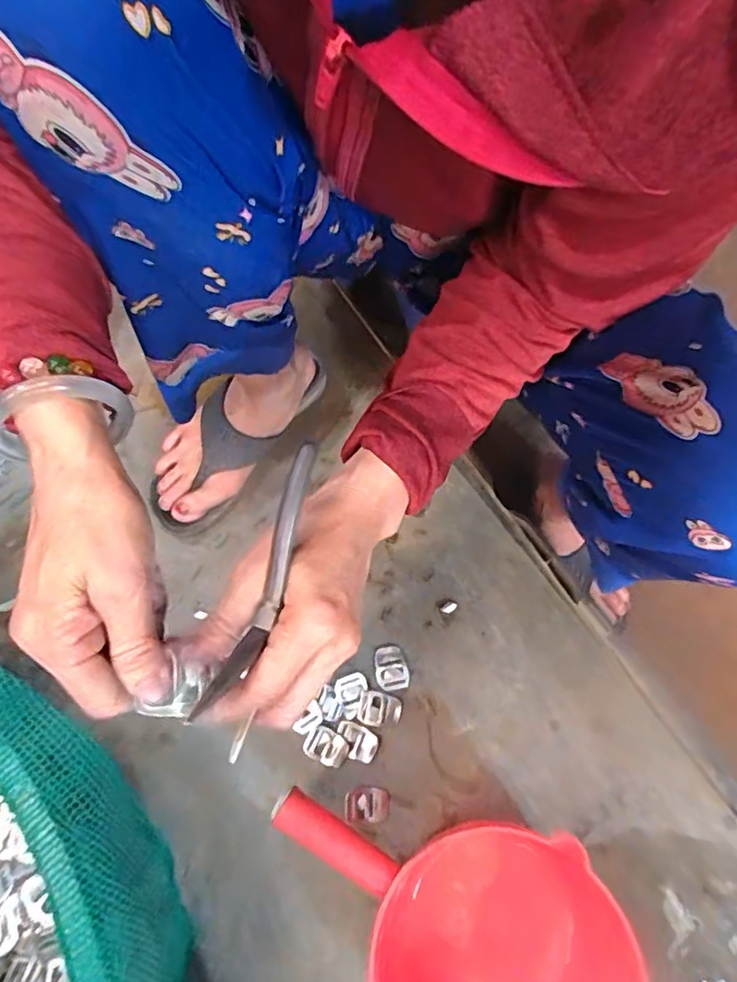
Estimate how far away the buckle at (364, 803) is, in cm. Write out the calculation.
Endpoints: (344, 805), (390, 805)
True span ≈ 4.0 cm
Apparent span = 390 - 344 = 46 px
Focal length ≈ 570 px
Distance = focal length * true span / apparent span = 570 * 4.0 / 46 = 49.6 cm
